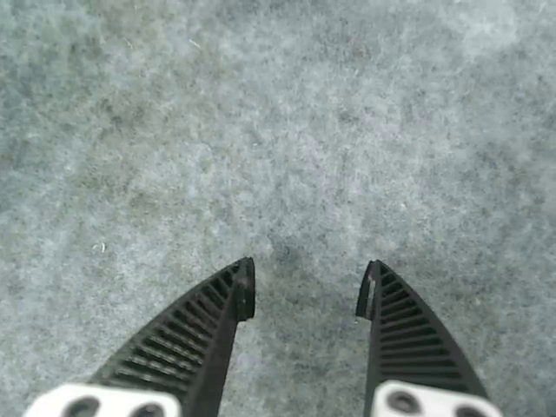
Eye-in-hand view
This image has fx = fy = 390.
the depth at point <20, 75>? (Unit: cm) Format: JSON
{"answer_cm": 14.3}
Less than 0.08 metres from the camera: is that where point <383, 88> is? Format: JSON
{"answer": false}
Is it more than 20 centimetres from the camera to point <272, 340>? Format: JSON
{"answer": false}
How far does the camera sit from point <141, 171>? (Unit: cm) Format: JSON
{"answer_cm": 14.0}
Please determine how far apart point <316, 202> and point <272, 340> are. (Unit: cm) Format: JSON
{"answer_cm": 5.0}
